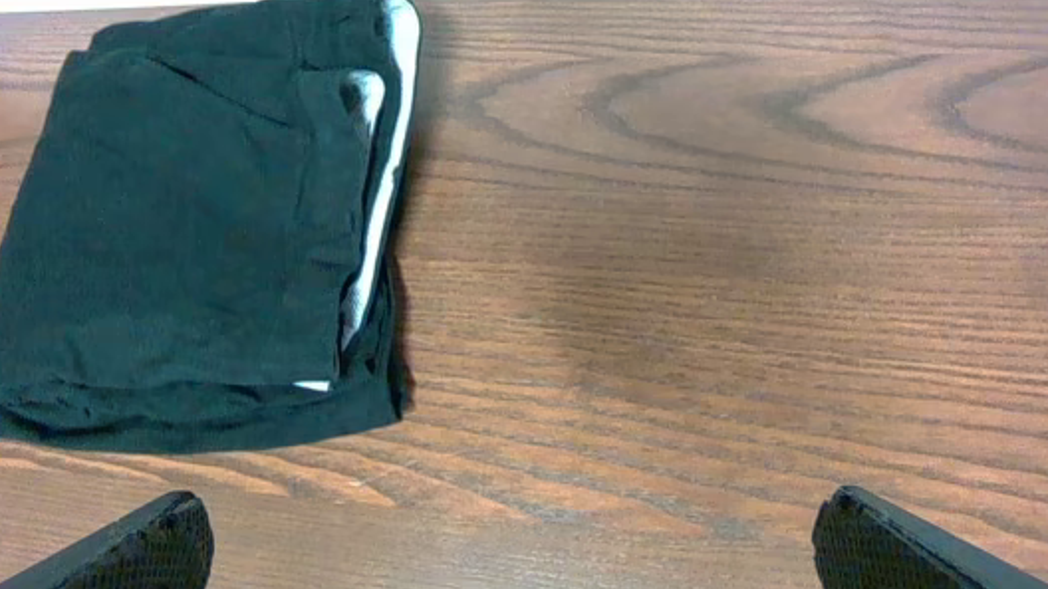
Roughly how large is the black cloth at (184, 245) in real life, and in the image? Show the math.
Real size ~ 27.8 cm
Edges: (183, 451), (186, 15)
Size in pixels = sqrt((186 - 183)**2 + (451 - 15)**2) = 436 px
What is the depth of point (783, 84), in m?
0.39
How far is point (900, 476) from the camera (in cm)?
30.9
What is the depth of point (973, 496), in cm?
30.1
